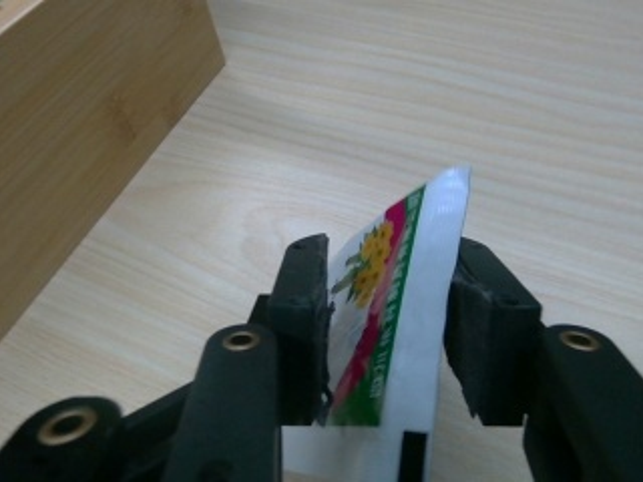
Along the camera's viewing axis, the tea sachet at (392, 302) is eight centimetres out.
The spot at (23, 320) and the spot at (625, 310) differ in depth, and the closer of them is the spot at (625, 310).
The Euclidean distance from the tea sachet at (392, 302) to the spot at (260, 83) measures eighteen centimetres.
From the camera's viewpoint, the closer of the spot at (410, 151) and the spot at (260, 83) is the spot at (410, 151).
The range from the camera to the spot at (326, 71) is twenty-two centimetres.
Looking at the spot at (328, 91) and the spot at (396, 187), the camera sits closer to the spot at (396, 187).
The real-world distance between the spot at (410, 151) and the spot at (23, 320) is approximately seventeen centimetres.
